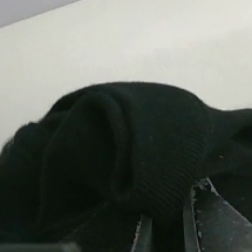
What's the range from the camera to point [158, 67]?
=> 59.5 cm.
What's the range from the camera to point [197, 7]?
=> 63.3 cm.
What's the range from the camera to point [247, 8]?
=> 63.6 cm.
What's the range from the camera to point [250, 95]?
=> 58.4 cm.
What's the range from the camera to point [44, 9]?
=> 61.2 cm.
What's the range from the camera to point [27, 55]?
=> 59.3 cm.
